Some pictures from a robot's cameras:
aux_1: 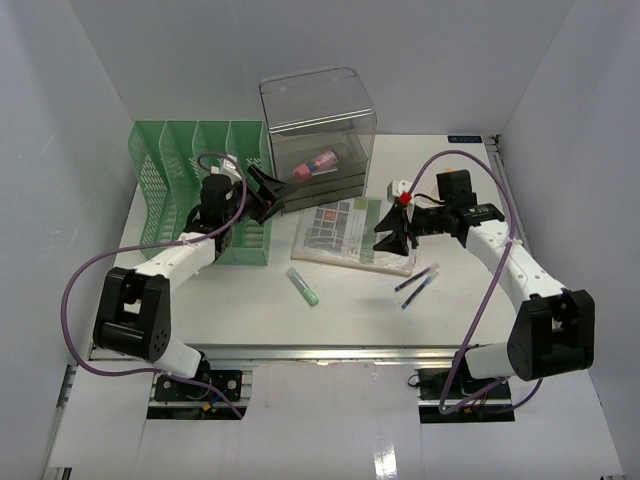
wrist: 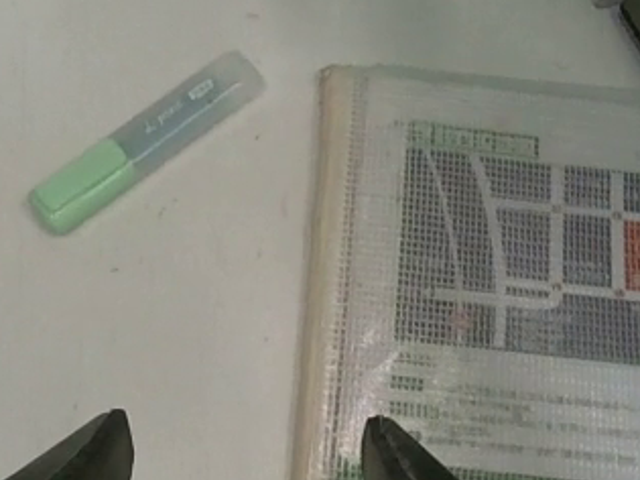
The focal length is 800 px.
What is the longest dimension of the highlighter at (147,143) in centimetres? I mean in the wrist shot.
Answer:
12.1 centimetres
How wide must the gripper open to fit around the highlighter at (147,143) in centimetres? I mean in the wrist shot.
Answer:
2.5 centimetres
